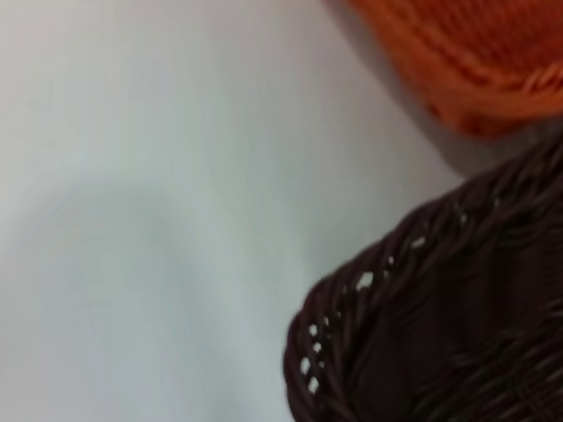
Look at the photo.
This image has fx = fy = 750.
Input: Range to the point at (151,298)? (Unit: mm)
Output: 319
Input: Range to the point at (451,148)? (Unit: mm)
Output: 333
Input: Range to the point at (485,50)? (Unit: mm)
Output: 350
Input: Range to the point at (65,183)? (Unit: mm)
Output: 335
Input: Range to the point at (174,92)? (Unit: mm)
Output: 347
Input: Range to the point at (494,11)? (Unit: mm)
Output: 356
